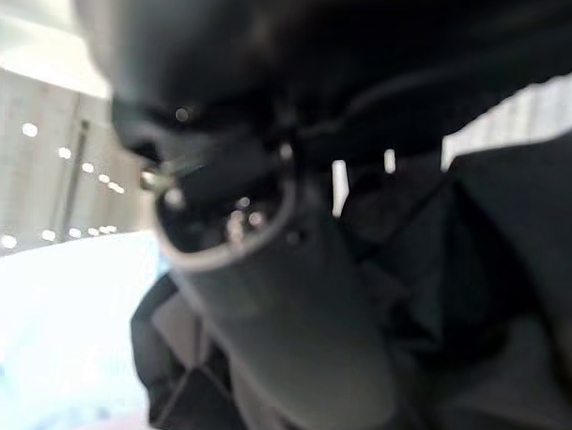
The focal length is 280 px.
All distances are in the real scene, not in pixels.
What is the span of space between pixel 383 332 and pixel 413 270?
0.022 metres

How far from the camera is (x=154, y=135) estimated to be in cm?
7.0

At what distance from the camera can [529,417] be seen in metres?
0.078

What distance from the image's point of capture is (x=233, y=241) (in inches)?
2.74

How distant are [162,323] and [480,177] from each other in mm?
128

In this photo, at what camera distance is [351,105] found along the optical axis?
0.066 meters

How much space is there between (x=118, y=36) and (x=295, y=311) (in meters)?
0.070

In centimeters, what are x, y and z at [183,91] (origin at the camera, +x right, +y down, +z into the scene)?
(-2.2, -2.6, 6.1)

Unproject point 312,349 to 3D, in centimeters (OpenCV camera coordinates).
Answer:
(0.7, 3.7, 7.7)

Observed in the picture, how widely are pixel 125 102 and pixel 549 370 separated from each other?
0.129 m

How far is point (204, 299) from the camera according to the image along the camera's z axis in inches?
2.96

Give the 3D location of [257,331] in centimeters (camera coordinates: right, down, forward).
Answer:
(-0.8, 3.2, 7.6)

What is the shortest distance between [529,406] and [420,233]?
0.184ft

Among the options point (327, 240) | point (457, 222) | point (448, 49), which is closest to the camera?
point (448, 49)

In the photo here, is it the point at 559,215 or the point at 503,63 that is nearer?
the point at 503,63

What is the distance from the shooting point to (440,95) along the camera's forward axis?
60 millimetres

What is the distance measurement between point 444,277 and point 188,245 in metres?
0.079

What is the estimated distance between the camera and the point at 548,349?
77 mm

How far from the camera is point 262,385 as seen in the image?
8.3 cm

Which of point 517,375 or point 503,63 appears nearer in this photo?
point 503,63

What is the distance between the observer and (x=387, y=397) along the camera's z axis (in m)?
0.082

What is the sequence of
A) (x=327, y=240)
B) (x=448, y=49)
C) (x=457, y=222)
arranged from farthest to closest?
(x=457, y=222) → (x=327, y=240) → (x=448, y=49)

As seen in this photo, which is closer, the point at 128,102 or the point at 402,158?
the point at 128,102
